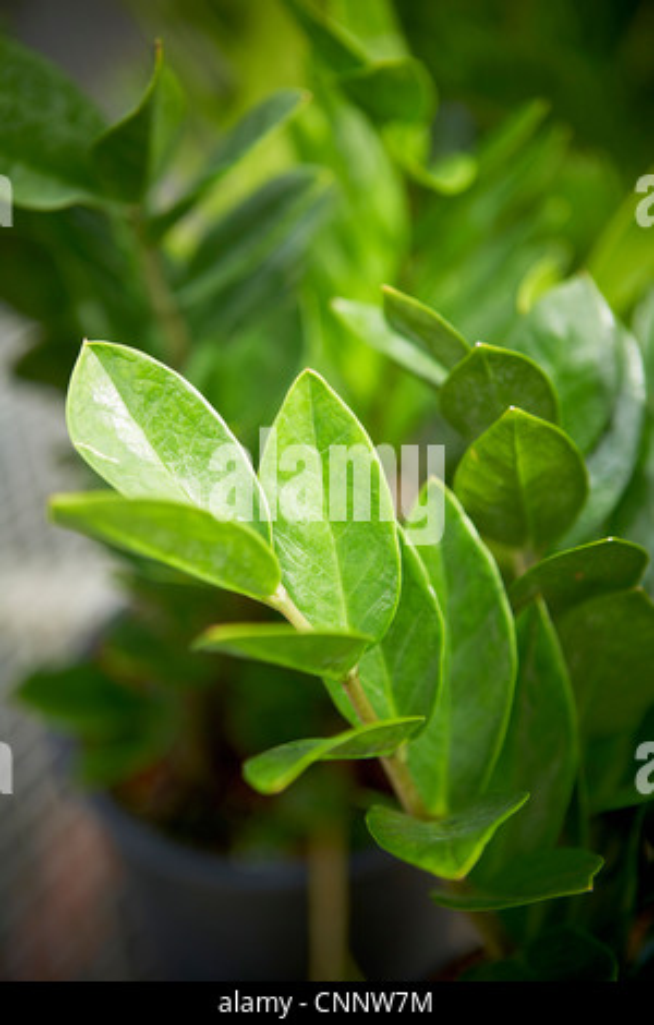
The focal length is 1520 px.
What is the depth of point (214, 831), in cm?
64.5
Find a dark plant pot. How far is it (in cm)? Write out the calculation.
Location: (275, 914)
Edge pixels: (127, 884), (476, 941)
Size in the image = sqrt((476 - 127)^2 + (941 - 884)^2) = 354 px
True size ≈ 14.6 cm
Depth = focal length * true size / size in the image = 1520 * 14.6 / 354 = 62.7 cm
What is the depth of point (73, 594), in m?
0.872
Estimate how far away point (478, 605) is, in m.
0.357
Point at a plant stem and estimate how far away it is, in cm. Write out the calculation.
Location: (365, 716)
Edge pixels: (280, 587), (426, 816)
Size in the image = sqrt((426 - 280)^2 + (816 - 587)^2) = 272 px
True size ≈ 6.3 cm
Depth = focal length * true size / size in the image = 1520 * 6.3 / 272 = 35.2 cm
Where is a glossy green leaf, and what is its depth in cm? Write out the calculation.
Location: (467, 664)
Edge pixels: (454, 498), (454, 808)
Size in the image = 808 - 498 = 310 px
True size ≈ 7.5 cm
Depth = focal length * true size / size in the image = 1520 * 7.5 / 310 = 36.8 cm
